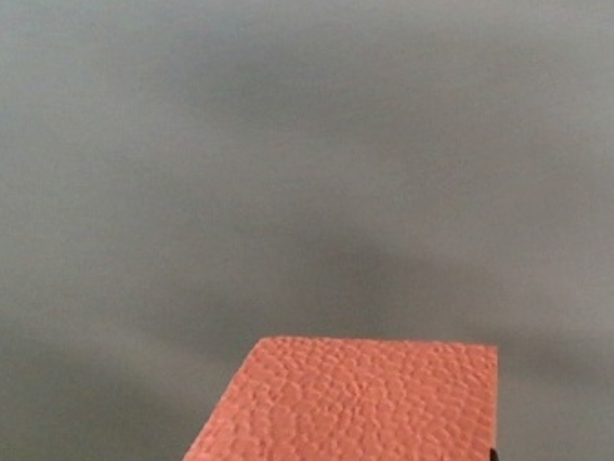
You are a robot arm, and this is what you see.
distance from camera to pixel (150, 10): 10.6 inches
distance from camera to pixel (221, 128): 10.6 inches
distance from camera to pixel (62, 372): 12.6 inches
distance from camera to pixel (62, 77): 11.4 inches
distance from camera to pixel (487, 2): 8.8 inches
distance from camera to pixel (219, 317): 11.2 inches
